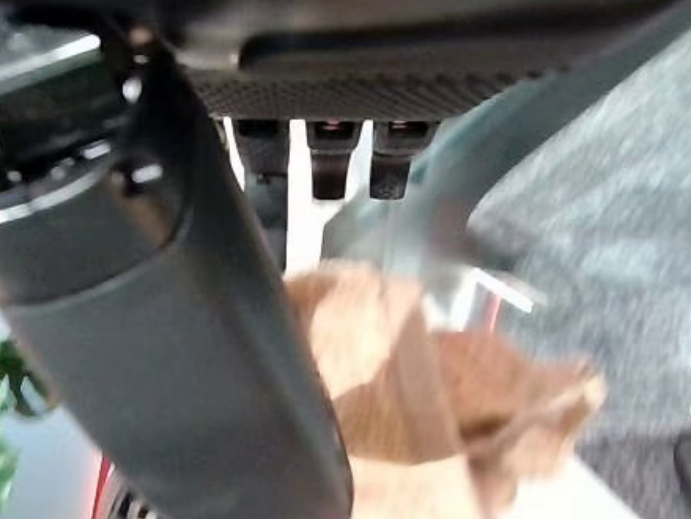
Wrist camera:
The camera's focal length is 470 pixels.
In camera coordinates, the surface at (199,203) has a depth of 62 millimetres.
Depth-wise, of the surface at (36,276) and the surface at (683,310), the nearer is the surface at (36,276).
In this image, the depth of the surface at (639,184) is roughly 597 millimetres.
